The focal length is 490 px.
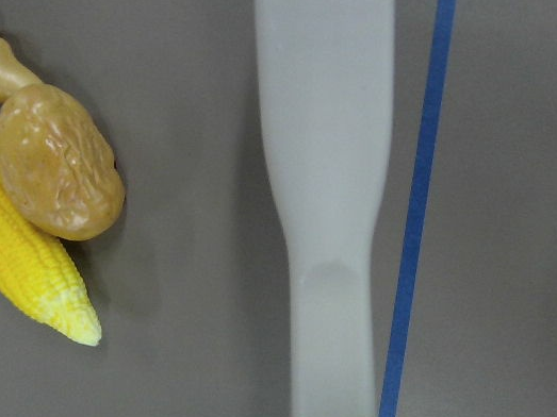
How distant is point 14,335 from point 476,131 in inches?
13.13

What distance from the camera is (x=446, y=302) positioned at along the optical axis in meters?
0.296

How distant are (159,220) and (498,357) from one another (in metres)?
0.227

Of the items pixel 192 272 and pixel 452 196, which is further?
pixel 192 272

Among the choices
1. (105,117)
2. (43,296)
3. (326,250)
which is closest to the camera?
(326,250)

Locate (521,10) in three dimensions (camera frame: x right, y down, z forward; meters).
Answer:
(0.137, -0.112, 0.272)

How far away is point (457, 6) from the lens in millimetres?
278

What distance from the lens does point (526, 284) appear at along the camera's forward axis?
28.7 cm

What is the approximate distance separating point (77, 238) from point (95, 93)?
95 mm

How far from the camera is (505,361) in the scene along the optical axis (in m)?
0.293

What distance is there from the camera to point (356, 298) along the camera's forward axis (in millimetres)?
192

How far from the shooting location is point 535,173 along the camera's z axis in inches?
11.03

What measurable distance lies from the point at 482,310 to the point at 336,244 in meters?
0.150

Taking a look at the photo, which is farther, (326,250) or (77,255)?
(77,255)

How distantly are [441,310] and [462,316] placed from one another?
1.3 cm

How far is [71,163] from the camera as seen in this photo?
28.3 cm

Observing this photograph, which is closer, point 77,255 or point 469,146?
point 469,146

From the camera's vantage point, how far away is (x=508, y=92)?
0.278m

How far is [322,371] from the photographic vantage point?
0.190m

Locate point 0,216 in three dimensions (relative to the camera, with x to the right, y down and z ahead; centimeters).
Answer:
(-16.8, 0.5, 30.2)

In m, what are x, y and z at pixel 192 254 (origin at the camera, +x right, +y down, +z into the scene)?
(-0.056, 0.030, 0.320)

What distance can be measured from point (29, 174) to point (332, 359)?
0.663ft

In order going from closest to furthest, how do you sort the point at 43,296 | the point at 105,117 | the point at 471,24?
the point at 471,24
the point at 43,296
the point at 105,117
